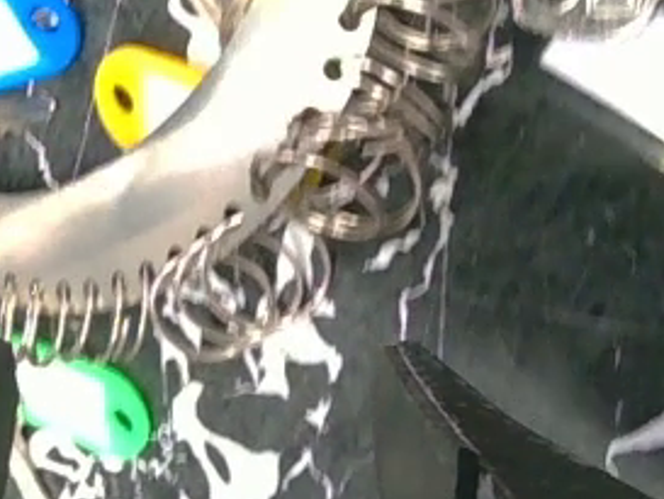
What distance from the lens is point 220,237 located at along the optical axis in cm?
18.3

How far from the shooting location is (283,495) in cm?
20.7

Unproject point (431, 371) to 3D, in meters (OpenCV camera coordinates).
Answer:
(0.012, 0.014, 0.128)

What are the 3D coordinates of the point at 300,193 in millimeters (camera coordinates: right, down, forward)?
(-6, -9, 176)

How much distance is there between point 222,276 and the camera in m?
0.192

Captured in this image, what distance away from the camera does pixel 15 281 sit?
0.215 meters

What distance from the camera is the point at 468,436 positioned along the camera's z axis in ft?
0.337

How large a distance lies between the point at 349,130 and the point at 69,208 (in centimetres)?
6.3

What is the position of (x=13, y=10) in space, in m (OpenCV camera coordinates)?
(-0.061, -0.045, 0.195)

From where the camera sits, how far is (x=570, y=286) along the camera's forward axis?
0.167 m

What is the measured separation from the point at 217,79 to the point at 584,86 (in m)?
0.060

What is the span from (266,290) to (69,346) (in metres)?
0.050

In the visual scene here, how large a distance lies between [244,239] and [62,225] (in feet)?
0.139

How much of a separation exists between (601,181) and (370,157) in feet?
0.117

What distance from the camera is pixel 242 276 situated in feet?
0.627

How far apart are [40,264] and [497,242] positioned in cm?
9.4

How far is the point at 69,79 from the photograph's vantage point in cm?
20.5

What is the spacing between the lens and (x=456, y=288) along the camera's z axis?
0.176 meters
